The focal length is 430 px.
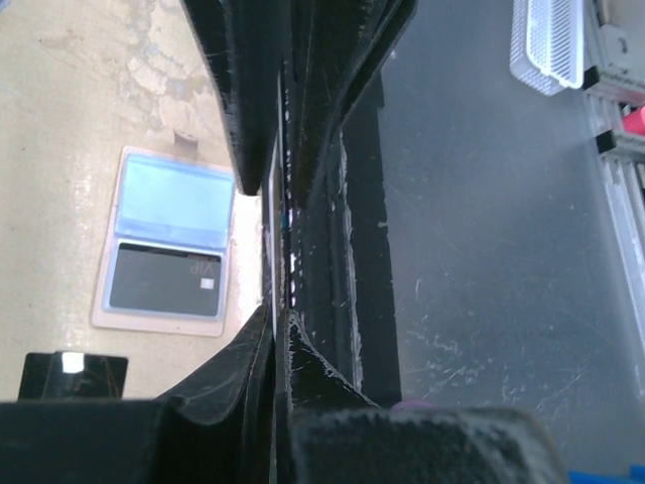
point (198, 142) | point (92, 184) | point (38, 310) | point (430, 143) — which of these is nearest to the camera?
point (38, 310)

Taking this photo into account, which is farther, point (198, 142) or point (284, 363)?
point (198, 142)

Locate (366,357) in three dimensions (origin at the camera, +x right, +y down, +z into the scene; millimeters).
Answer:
(41, 111, 417)

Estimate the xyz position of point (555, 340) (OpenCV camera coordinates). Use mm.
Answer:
(281, 119, 533)

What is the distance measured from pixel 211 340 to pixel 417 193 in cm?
28.1

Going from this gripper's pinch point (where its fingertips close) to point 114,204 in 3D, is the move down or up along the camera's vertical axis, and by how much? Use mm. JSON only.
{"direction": "up", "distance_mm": 58}

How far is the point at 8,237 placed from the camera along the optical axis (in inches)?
12.57

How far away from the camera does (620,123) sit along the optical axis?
72.9cm

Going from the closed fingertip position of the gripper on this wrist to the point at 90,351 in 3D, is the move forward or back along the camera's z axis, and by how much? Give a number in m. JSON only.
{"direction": "forward", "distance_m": 0.177}

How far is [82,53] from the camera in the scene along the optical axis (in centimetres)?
38.2

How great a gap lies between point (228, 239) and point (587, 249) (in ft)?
1.614

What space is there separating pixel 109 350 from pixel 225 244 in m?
0.130

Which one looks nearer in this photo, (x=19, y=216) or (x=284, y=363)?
(x=284, y=363)

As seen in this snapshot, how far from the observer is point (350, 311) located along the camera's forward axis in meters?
0.425

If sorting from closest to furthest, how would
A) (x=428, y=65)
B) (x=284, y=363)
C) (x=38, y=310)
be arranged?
(x=284, y=363) < (x=38, y=310) < (x=428, y=65)

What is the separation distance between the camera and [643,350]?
59.7 cm

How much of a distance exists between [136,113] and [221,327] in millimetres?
210

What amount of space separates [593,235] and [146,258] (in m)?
0.585

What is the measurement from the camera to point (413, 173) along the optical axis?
1.658 ft

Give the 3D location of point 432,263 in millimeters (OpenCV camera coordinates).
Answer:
(120, 24, 482)

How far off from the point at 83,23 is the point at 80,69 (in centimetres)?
4.9

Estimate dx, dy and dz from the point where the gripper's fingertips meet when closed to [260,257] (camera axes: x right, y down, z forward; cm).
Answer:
(-4.3, -1.1, 25.8)

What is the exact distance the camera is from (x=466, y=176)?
542 mm

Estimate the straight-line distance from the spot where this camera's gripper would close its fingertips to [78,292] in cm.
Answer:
25.6

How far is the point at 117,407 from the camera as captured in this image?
0.033 metres

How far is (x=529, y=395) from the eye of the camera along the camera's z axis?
1.616ft
